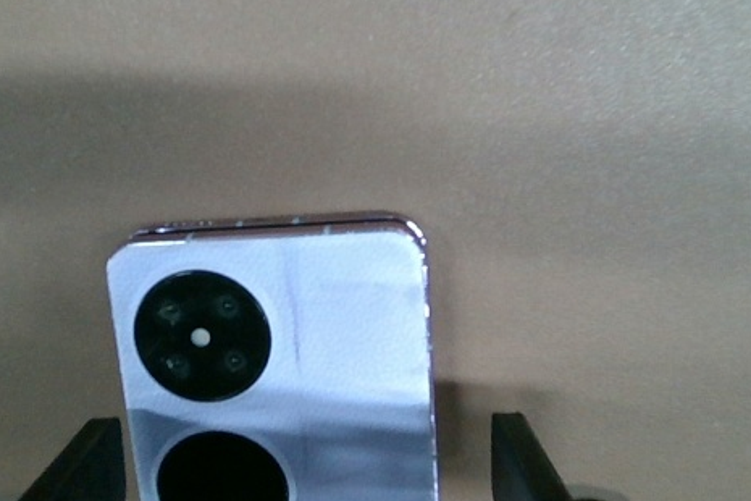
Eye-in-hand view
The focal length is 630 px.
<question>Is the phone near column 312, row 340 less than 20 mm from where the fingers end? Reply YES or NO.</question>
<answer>NO.</answer>
